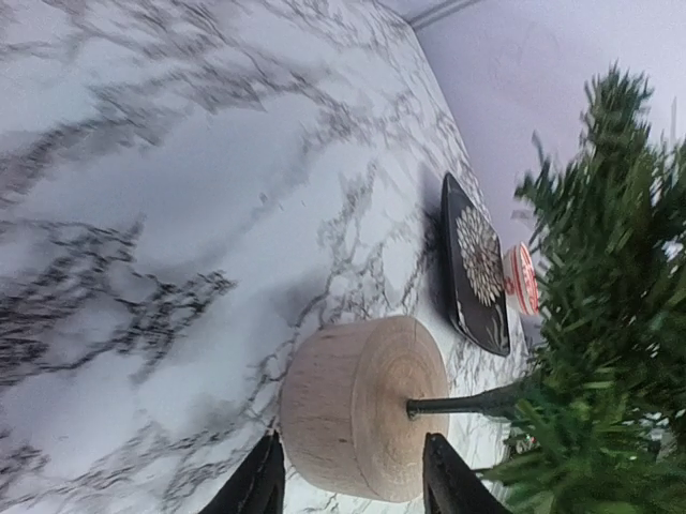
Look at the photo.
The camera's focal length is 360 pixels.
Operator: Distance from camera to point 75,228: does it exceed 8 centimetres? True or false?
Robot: True.
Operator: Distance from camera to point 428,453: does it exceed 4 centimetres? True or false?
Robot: True.
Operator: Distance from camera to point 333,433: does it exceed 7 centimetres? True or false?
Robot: True.
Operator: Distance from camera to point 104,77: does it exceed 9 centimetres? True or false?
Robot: True.
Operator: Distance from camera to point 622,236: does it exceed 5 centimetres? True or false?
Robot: True.
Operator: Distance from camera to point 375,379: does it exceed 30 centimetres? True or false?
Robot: False.
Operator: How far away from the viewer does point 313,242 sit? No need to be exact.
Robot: 23 centimetres.
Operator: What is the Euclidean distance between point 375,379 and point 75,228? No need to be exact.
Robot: roughly 15 centimetres
